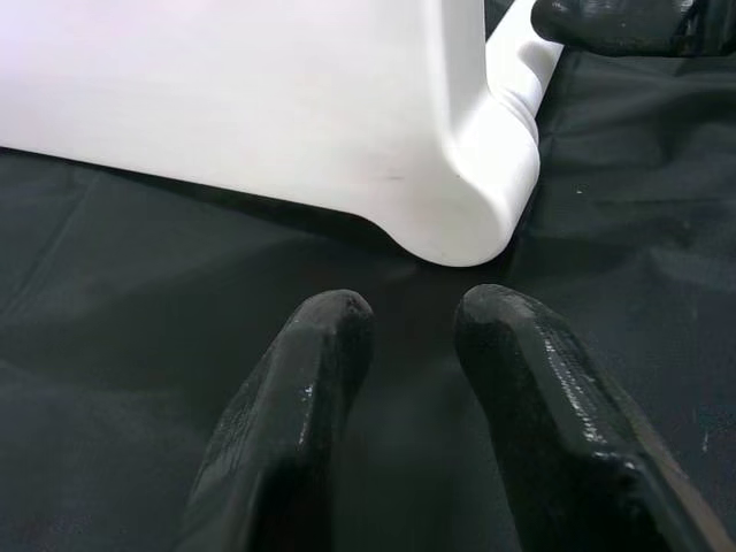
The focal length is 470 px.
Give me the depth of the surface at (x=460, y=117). approximately 13.9 centimeters
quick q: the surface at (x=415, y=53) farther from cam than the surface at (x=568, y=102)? no
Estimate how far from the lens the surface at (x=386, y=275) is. approximately 17.5 centimeters
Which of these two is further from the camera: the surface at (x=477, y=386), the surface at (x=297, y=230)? the surface at (x=297, y=230)
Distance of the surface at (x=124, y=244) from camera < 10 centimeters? no
